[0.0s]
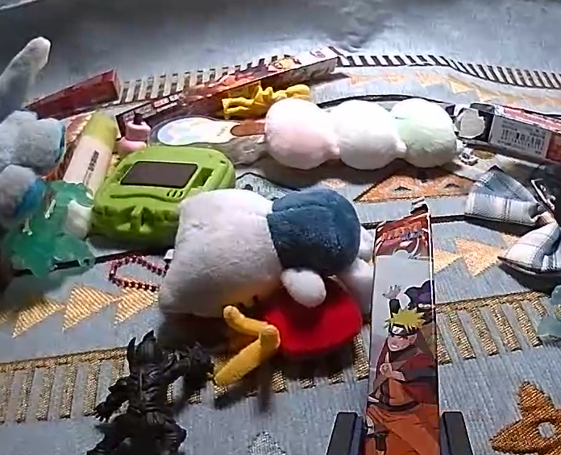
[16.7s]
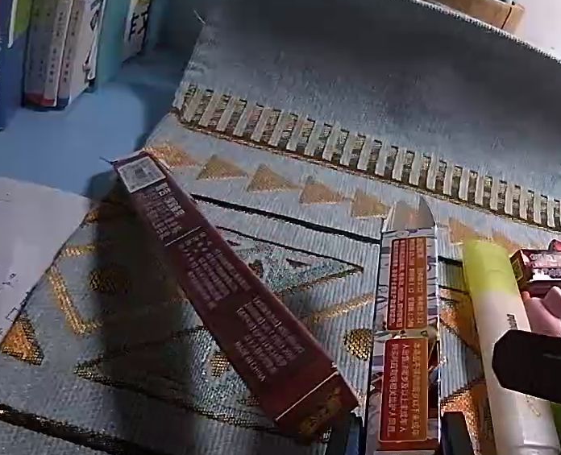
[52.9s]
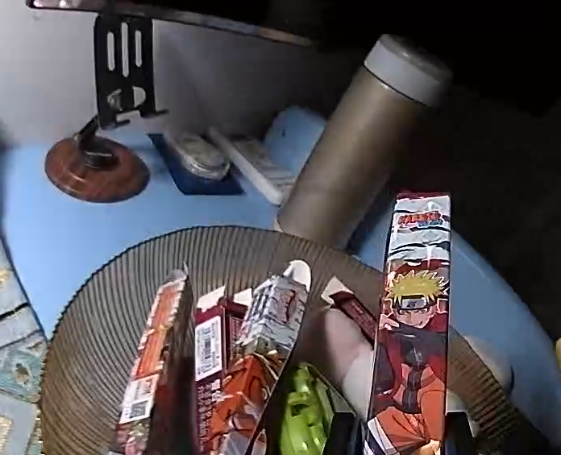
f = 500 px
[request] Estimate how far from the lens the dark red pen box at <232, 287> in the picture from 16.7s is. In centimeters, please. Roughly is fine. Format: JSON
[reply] {"result_cm": 14}
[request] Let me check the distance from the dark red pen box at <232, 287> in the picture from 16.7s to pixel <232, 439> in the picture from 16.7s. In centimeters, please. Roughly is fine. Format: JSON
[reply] {"result_cm": 5}
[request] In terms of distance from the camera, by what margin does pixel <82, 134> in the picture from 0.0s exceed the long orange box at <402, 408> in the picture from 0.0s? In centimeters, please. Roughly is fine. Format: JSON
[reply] {"result_cm": 20}
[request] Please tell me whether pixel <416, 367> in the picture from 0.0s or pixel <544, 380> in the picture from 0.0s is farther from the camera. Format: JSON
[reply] {"result": "pixel <544, 380> in the picture from 0.0s"}
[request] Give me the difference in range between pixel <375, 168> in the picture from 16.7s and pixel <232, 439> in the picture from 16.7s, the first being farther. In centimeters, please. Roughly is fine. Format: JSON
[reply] {"result_cm": 14}
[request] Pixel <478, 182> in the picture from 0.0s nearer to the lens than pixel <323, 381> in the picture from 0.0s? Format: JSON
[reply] {"result": false}
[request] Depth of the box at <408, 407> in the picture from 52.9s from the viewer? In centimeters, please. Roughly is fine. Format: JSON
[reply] {"result_cm": 11}
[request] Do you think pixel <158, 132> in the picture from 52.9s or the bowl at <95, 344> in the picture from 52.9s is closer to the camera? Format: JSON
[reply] {"result": "bowl at <95, 344> in the picture from 52.9s"}
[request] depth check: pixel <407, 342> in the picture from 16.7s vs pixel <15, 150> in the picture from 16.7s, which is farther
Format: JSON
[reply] {"result": "pixel <15, 150> in the picture from 16.7s"}
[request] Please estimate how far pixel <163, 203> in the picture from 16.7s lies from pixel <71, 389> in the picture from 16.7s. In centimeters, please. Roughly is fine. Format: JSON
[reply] {"result_cm": 7}
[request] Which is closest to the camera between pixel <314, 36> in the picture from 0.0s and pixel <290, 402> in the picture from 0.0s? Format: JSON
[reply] {"result": "pixel <290, 402> in the picture from 0.0s"}
